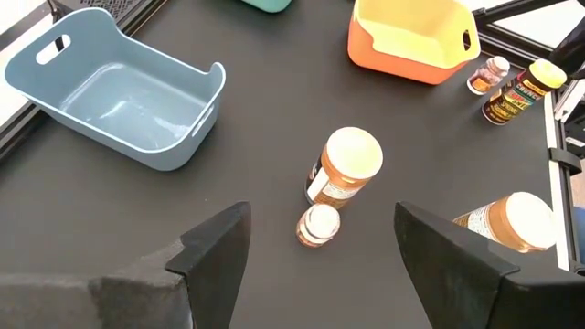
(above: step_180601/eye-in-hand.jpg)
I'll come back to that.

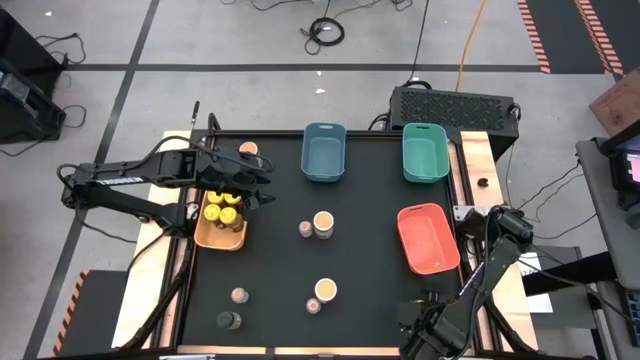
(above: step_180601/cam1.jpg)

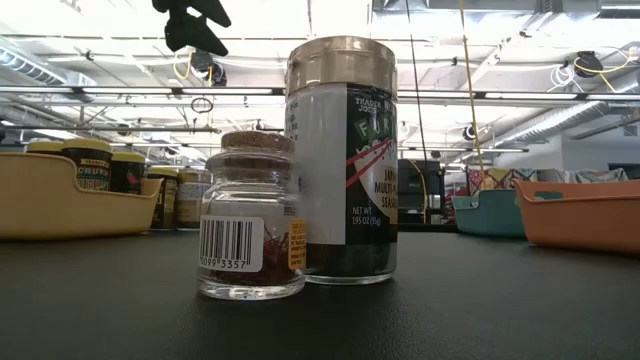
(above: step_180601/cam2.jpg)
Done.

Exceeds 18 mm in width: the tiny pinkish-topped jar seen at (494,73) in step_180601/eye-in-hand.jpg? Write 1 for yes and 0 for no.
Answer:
1
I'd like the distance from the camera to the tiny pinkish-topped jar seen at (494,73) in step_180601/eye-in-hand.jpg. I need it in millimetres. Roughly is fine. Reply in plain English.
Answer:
The z-distance from the camera to the tiny pinkish-topped jar seen at (494,73) in step_180601/eye-in-hand.jpg is 495 mm.
